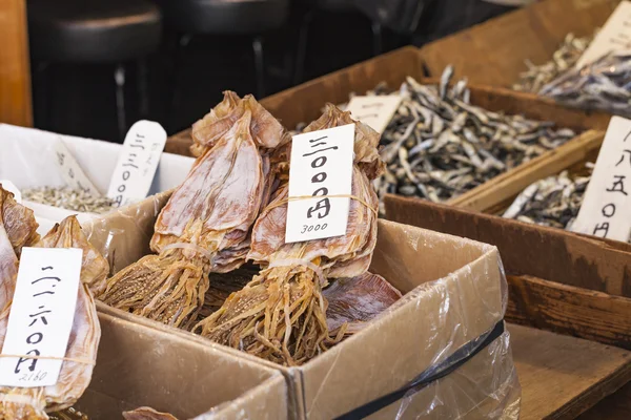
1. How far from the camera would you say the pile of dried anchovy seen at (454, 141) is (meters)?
2.63 meters
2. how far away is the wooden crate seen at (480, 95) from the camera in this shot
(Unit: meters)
2.86 meters
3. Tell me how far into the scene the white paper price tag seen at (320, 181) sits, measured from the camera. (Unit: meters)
1.72 meters
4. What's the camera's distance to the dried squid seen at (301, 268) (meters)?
1.67 meters
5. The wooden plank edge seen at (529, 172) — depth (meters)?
2.44 meters
